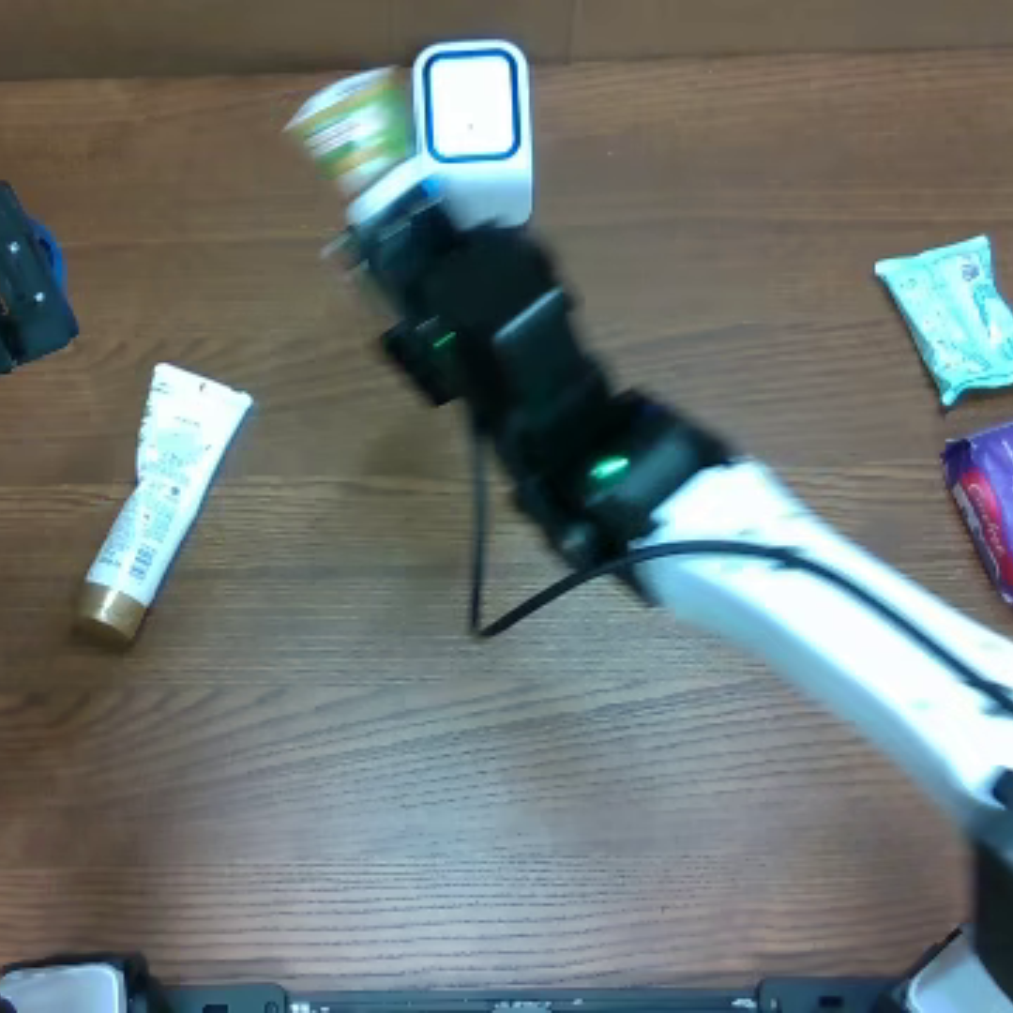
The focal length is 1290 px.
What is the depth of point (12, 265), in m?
0.51
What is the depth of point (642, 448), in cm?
57.2
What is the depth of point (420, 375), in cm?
71.1
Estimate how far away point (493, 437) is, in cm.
62.6
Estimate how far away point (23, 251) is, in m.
0.51
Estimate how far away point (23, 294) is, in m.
0.51
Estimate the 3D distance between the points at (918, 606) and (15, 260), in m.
0.37
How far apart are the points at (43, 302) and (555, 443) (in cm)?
23.5
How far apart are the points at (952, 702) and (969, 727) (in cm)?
1.1
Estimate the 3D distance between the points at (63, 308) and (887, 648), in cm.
34.3
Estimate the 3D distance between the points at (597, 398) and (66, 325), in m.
0.24
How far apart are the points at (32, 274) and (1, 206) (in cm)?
2.9
